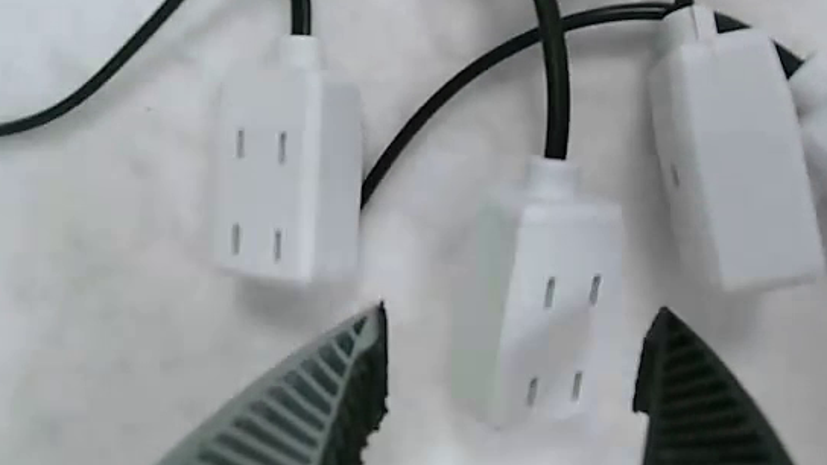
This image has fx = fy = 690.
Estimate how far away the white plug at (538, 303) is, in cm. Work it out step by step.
True span ≈ 4.8 cm
Edges: (502, 426), (578, 171)
Span in the image = √((578 − 502)² + (426 − 171)²) = 266 px
Depth = focal length × true span ÷ span in the image = 690 × 4.8 ÷ 266 = 12.5 cm
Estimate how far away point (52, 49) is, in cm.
15.7
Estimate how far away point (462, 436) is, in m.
0.156
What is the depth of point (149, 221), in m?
0.161
